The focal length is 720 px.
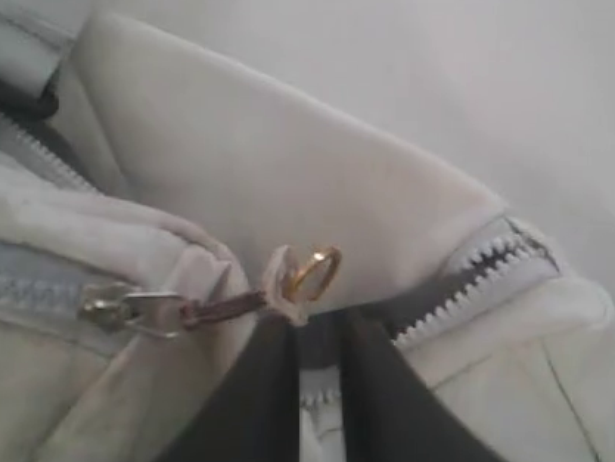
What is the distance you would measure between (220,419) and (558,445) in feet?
0.409

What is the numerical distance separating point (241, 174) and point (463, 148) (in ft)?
0.234

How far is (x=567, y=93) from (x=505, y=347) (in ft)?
0.271

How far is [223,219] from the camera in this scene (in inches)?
9.27

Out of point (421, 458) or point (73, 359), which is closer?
point (421, 458)

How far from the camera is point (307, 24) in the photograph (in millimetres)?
252

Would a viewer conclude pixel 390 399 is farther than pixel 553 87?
No

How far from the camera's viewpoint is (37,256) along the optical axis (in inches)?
5.20

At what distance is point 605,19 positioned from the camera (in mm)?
216

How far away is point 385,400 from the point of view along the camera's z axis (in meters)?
0.090

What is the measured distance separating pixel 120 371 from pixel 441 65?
14.5 centimetres

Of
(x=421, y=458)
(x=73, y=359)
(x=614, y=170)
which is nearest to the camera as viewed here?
(x=421, y=458)

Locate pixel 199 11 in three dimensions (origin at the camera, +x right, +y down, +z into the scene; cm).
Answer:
(-4.0, -8.2, 26.8)

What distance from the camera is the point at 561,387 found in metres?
0.181

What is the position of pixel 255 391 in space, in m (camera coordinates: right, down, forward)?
(-0.007, 0.020, 0.093)

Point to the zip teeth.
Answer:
(481, 276)

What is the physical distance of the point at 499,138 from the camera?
22.3 cm

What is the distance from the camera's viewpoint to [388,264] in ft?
0.679
